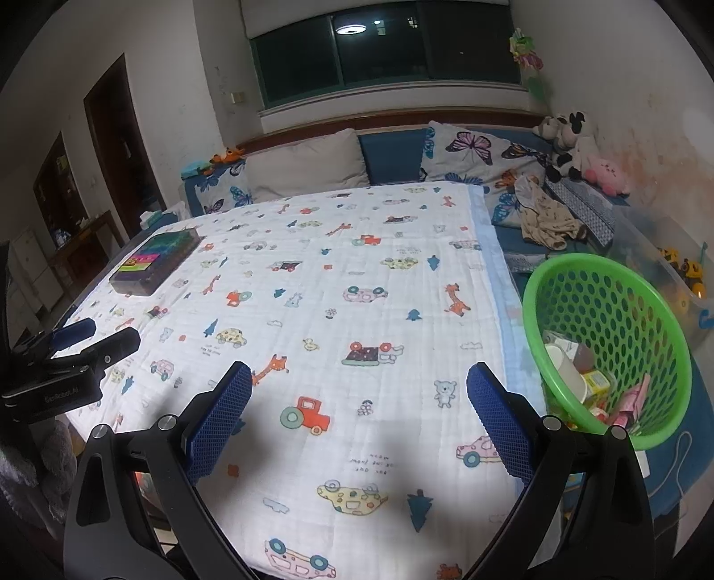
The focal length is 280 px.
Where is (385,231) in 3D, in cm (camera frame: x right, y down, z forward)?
(4.4, -9.2, 44.0)

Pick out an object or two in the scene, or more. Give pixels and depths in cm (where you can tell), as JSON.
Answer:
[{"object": "trash", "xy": [589, 384]}, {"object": "green basket", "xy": [558, 277], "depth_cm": 29.3}]

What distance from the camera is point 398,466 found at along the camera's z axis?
0.169 metres

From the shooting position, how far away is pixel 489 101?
1.456 m

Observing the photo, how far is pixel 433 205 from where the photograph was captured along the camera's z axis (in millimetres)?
500

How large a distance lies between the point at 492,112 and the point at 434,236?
1.388 m

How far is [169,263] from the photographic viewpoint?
491mm

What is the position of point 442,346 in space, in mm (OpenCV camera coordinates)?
(79, 55, 249)

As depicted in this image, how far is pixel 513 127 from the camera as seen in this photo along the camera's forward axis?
1.108 meters

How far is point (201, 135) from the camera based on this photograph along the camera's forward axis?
4.571 ft

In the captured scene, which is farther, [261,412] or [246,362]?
[246,362]

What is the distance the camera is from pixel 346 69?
5.262 feet

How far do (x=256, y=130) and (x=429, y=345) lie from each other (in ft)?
7.146

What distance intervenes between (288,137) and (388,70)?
37.01 inches

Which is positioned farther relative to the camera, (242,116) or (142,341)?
(242,116)

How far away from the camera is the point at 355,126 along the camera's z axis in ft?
4.640

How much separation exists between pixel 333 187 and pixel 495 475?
1230mm

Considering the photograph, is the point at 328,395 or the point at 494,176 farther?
the point at 494,176
